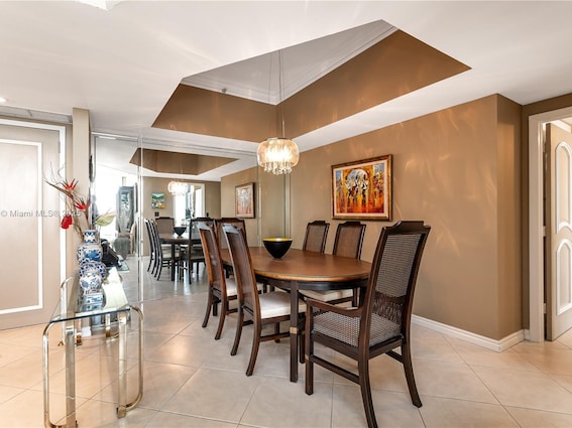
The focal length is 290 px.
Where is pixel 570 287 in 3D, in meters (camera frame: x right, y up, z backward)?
(3.00, -0.78, -3.23)

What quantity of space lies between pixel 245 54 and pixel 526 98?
8.56ft

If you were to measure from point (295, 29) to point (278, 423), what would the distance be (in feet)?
7.56

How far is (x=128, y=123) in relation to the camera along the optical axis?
3471 mm

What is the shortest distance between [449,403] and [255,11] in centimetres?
261

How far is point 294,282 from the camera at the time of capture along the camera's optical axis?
208 centimetres

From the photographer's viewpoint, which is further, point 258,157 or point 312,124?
point 312,124

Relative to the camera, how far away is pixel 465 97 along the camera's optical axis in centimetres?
276

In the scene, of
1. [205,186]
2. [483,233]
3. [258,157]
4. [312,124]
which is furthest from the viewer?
[205,186]

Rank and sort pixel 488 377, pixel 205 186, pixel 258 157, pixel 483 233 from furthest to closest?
pixel 205 186 → pixel 258 157 → pixel 483 233 → pixel 488 377

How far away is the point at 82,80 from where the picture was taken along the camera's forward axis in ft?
7.59

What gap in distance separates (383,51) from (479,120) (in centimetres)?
115

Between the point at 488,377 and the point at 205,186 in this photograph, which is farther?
the point at 205,186

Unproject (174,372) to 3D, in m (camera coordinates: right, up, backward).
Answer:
(-0.86, -1.21, -2.20)

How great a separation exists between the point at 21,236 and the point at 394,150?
4309 millimetres

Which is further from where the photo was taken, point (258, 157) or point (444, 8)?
point (258, 157)

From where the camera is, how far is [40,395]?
191 centimetres

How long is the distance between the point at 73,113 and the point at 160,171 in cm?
148

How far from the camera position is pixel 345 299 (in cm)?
279

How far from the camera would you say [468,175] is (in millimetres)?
2863

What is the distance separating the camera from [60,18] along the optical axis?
1.59 m

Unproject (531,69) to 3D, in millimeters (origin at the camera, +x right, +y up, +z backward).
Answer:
(1831, 1081, -2275)

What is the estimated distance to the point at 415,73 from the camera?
2.65 metres
